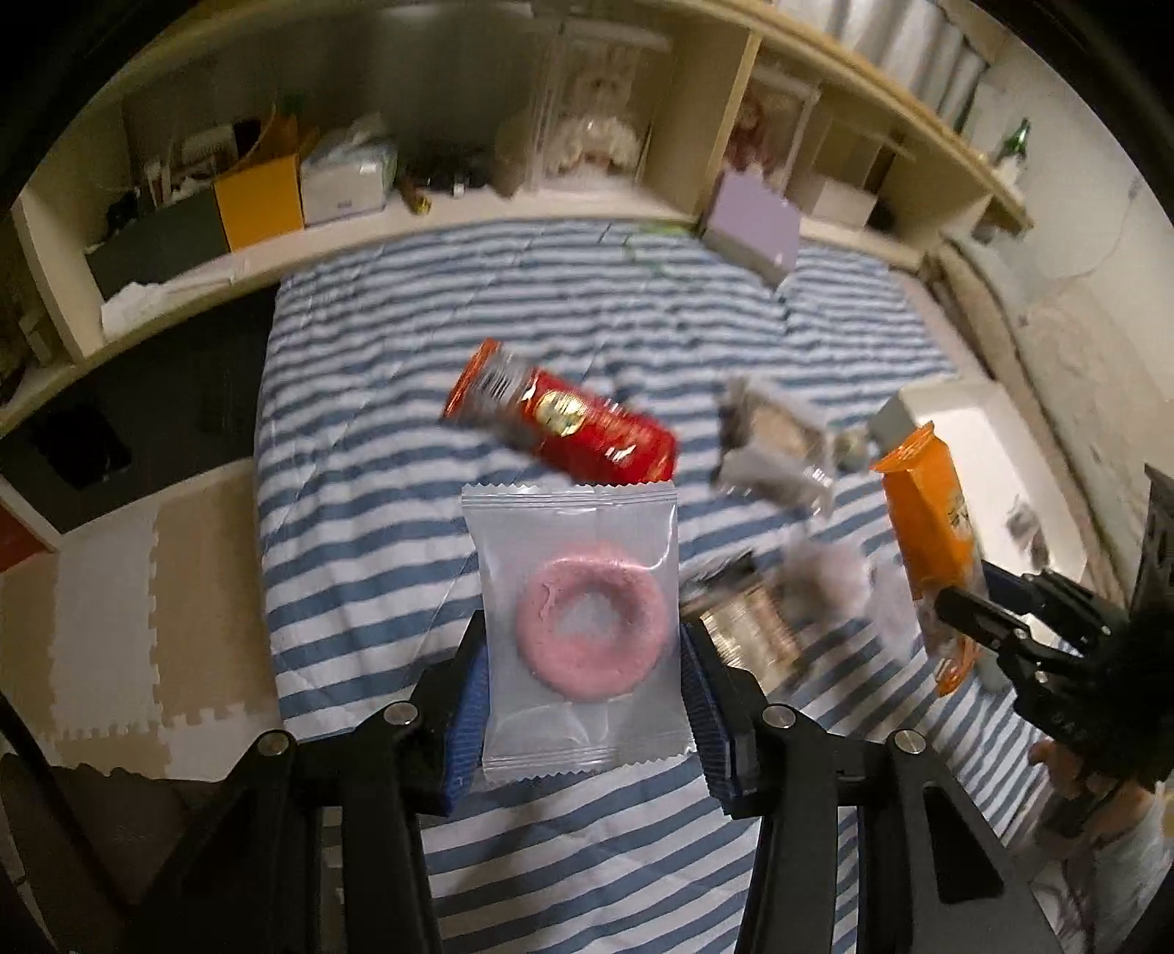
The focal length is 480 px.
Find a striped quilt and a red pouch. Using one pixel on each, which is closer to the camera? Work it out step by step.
Striped quilt: pixel (625, 859), depth: about 18.9 cm
Red pouch: pixel (572, 428), depth: about 26.4 cm
Depths: 18.9 < 26.4
Closer: striped quilt
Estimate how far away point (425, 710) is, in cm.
7.6
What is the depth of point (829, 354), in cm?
41.4
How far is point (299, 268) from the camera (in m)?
0.33
